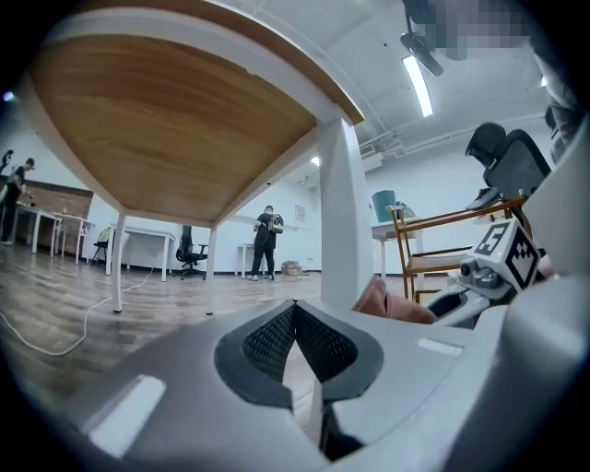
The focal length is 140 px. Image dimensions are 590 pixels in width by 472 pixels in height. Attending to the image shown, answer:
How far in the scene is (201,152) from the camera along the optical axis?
0.293 m

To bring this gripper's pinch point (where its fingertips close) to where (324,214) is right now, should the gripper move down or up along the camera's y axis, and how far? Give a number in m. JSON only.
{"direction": "up", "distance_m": 0.078}

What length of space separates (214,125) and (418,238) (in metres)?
1.634

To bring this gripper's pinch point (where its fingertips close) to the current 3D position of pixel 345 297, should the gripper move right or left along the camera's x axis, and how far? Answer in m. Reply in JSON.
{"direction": "right", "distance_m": 0.049}

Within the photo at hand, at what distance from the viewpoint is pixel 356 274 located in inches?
5.28

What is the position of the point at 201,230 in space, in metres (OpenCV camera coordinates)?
(-2.003, -0.073, 2.703)

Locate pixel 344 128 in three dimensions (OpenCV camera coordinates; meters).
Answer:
(0.074, -0.154, 0.168)

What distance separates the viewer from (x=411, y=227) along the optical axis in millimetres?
542

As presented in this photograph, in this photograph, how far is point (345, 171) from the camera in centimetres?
15.9

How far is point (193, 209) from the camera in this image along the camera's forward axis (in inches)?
27.92

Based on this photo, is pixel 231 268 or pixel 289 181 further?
pixel 289 181

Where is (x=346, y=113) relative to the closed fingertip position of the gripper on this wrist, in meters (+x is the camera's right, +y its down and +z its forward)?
(0.087, -0.269, 0.085)

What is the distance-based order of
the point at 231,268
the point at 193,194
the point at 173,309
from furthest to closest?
the point at 231,268 → the point at 173,309 → the point at 193,194

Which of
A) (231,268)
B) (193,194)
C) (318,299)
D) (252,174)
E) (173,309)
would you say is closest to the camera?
(252,174)

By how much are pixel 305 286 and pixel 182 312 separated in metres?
1.755

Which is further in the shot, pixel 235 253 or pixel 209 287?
pixel 235 253

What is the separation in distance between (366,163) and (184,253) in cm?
440.2

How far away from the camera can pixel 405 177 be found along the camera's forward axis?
2732mm

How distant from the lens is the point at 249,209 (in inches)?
134.77

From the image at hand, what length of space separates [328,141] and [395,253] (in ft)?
11.456

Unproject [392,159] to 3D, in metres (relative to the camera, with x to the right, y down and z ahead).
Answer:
(2.613, -1.950, 2.975)

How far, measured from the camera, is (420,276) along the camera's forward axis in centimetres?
93.4

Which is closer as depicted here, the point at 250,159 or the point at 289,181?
the point at 250,159

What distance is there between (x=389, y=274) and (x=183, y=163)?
147.00 inches

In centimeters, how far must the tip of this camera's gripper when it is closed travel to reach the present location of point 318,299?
153.8

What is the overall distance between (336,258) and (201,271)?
3240 millimetres

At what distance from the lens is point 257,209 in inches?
140.80
